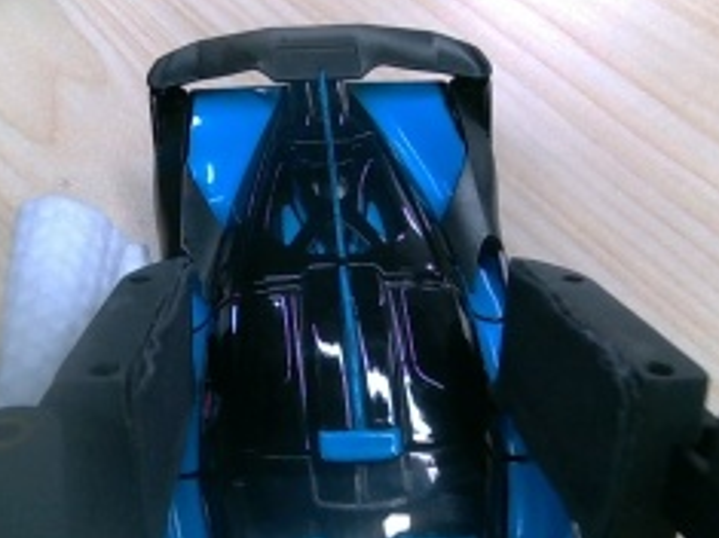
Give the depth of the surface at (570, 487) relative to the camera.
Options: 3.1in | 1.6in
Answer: 3.1in
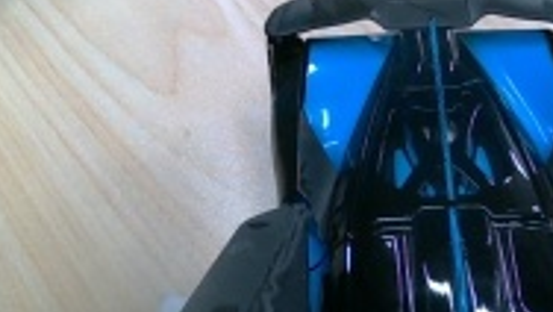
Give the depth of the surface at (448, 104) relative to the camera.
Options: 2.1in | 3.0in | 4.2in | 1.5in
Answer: 4.2in
